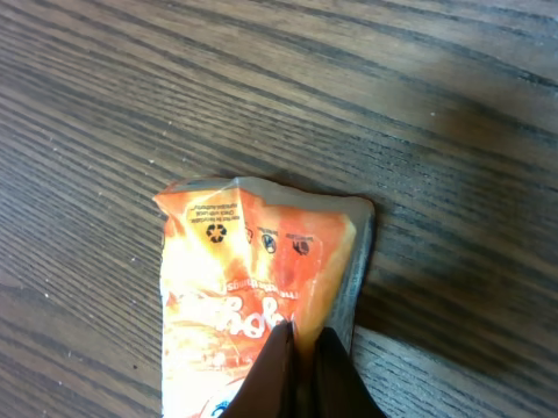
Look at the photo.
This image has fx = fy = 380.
How far is the surface at [249, 226] from the surface at [488, 129]?

Just about 6.2 centimetres.

How far is the surface at [396, 191] from the surface at [292, 229]?

Just about 2.8 centimetres.

How far is the surface at [208, 319] from the surface at [29, 264]?

Just about 10.5 centimetres.

